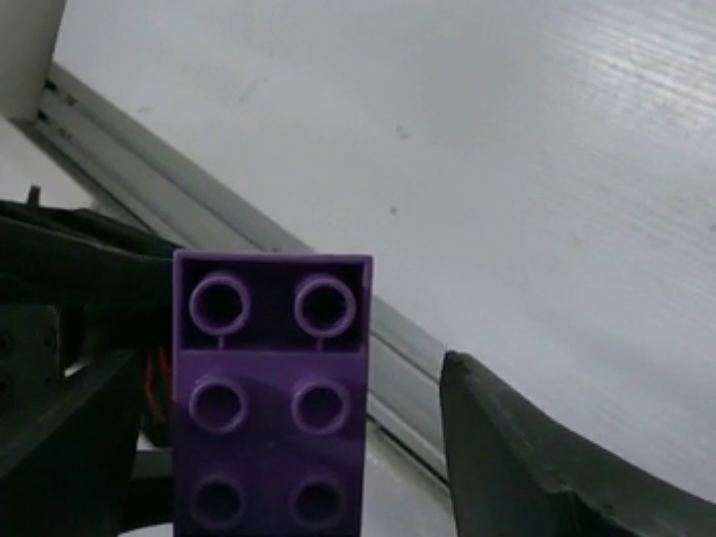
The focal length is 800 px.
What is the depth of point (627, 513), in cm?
7.6
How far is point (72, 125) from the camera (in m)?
0.675
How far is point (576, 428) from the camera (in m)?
0.346
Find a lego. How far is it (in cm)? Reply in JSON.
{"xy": [271, 328], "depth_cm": 13.1}
